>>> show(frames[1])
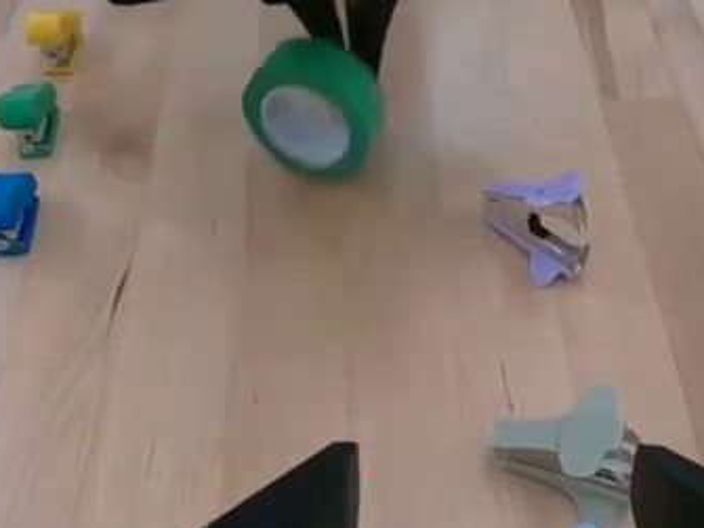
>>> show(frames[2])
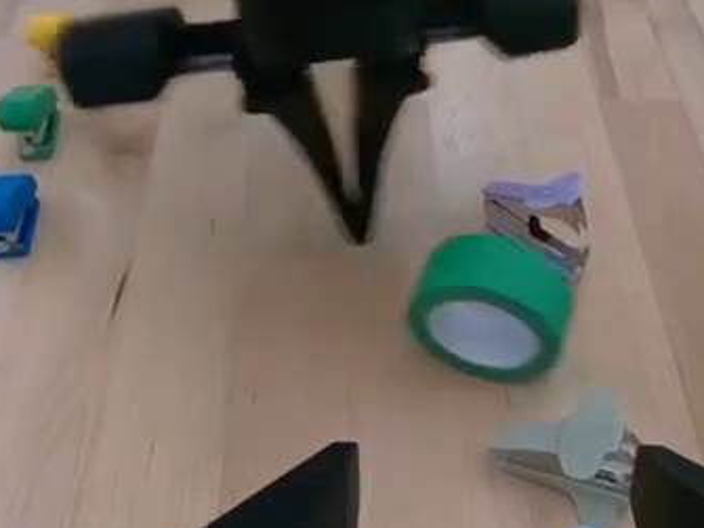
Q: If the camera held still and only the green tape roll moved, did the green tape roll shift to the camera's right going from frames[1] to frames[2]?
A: yes
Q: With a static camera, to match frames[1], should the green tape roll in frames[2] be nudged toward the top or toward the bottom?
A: toward the top
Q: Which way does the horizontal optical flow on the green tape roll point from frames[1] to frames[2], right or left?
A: right
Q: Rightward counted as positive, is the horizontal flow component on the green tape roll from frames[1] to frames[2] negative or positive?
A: positive
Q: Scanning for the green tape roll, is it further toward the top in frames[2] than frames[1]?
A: no
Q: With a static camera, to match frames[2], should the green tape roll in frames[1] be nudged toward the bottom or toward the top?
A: toward the bottom
